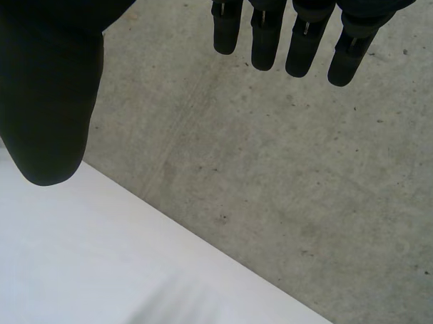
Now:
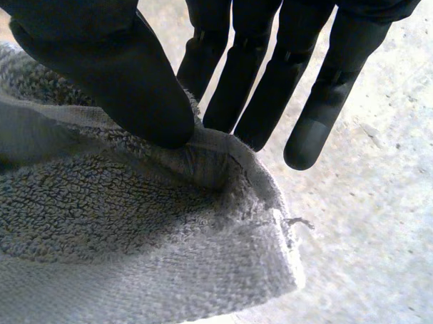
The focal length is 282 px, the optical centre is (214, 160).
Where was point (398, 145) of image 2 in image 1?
[405, 51]
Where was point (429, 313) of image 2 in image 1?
out of view
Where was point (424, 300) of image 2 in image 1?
out of view
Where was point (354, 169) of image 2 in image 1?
[369, 94]
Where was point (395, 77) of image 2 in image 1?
out of view
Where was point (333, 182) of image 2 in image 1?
[354, 117]
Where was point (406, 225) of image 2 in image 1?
out of view
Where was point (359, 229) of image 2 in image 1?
[403, 154]
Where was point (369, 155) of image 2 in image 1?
[378, 73]
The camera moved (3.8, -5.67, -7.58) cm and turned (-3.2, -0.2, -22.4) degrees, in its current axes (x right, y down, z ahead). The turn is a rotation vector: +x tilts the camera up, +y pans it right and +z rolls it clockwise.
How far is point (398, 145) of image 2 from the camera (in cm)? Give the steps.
Same point in image 1: (405, 51)
Lens distortion: small
With the camera's turn undone = (405, 51) rotated by (3.2, 0.2, 22.4) degrees = (440, 116)
Shift in x = 440 − 398 = 42 px
Pixels from centre = 440 − 214 = 226 px
Depth = (focal length × move right − pixels from centre × move ahead) / shift = (282 × 3.8 − 226 × (-7.58)) / 42 = (1071.6 − (-1713.08)) / 42 = 2784.68 / 42 = 66.3 cm
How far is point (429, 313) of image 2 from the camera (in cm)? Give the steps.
Same point in image 1: out of view, so can't triangulate
Estimated depth ≈ 63.1 cm
